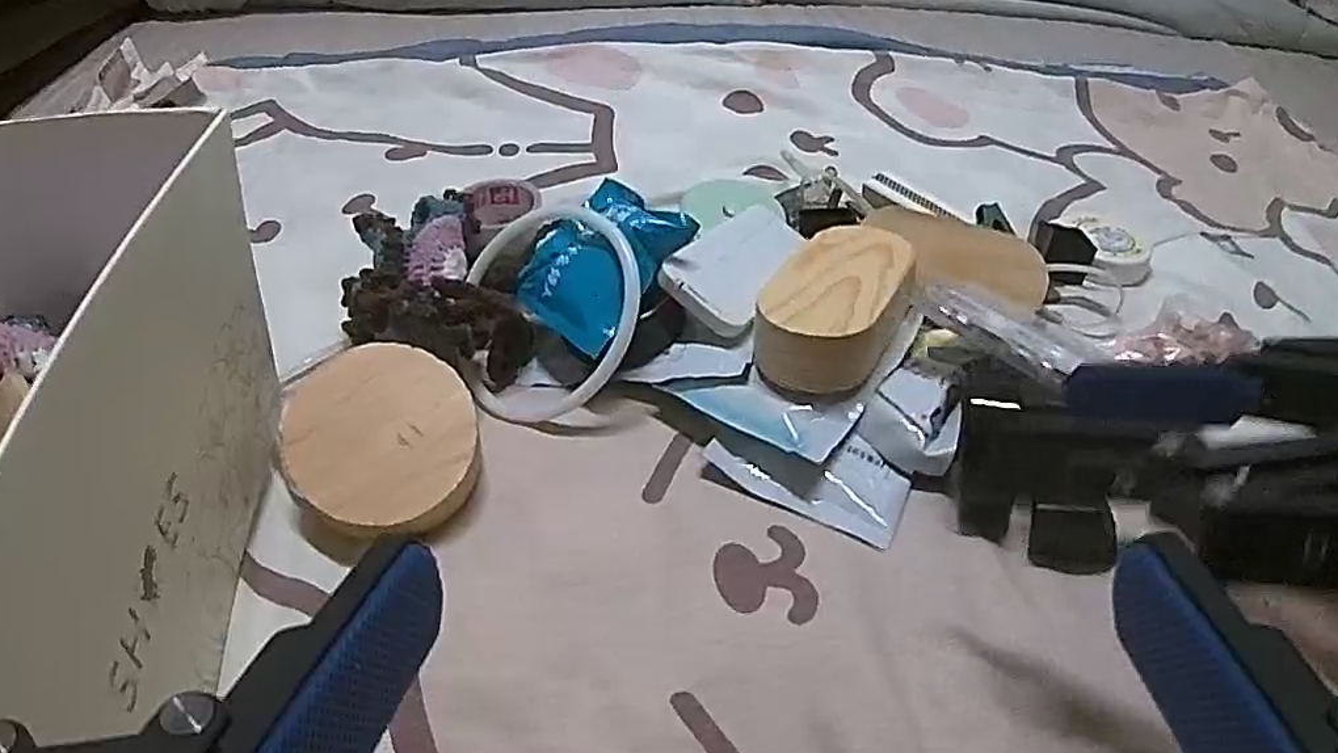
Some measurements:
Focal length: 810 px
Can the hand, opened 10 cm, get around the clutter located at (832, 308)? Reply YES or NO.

YES

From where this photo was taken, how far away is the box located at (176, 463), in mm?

It's 162 mm away.

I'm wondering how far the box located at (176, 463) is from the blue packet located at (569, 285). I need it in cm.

Looks like 15.6 cm.

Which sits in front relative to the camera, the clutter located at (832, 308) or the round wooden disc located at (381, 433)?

Should be the round wooden disc.

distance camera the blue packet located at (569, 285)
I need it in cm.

28.9 cm from the camera.

